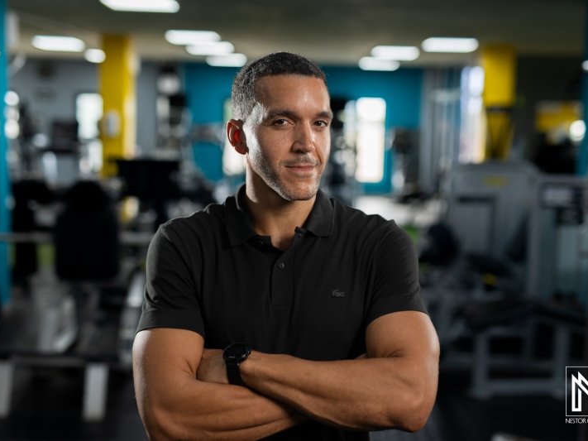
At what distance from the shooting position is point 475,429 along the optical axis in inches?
138

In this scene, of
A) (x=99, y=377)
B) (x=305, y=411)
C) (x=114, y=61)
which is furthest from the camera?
(x=114, y=61)

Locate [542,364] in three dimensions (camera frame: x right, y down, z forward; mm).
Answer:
(1685, 978, 4557)

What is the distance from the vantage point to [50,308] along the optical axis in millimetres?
4333

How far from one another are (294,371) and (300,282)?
7.7 inches

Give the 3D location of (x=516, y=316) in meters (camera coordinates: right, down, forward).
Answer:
(1.32, 0.57, 3.99)

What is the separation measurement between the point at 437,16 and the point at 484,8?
2.34 ft

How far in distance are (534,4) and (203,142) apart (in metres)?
10.1

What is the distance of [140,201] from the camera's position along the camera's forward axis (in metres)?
6.30

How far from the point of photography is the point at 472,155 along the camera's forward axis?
12.5 m

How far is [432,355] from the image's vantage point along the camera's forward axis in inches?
56.3

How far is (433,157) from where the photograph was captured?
15.4m

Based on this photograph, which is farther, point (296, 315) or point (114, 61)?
point (114, 61)

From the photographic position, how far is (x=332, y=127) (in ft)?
24.4

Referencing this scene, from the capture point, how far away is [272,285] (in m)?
1.43

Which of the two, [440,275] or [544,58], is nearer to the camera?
[440,275]

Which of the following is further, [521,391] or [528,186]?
[528,186]

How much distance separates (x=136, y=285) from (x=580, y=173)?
4.95m

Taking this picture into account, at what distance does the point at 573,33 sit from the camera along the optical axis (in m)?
9.56

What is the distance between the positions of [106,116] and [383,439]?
8.08m

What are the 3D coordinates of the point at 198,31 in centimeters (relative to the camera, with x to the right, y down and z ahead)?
(-141, -281, 999)

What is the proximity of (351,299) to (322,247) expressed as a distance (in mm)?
130

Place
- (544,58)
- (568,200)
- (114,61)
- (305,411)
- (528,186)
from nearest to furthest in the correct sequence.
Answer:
(305,411)
(568,200)
(528,186)
(114,61)
(544,58)
